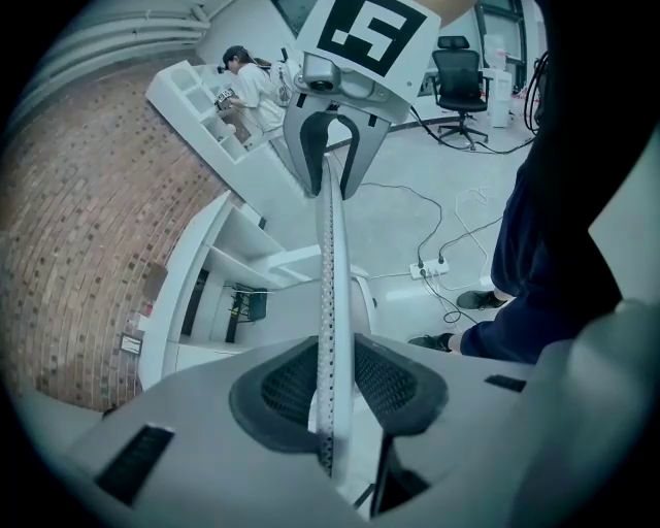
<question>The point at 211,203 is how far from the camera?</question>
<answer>0.842 m</answer>
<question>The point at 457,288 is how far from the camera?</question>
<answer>0.716 m</answer>
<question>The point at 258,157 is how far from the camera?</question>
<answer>1.109 m</answer>
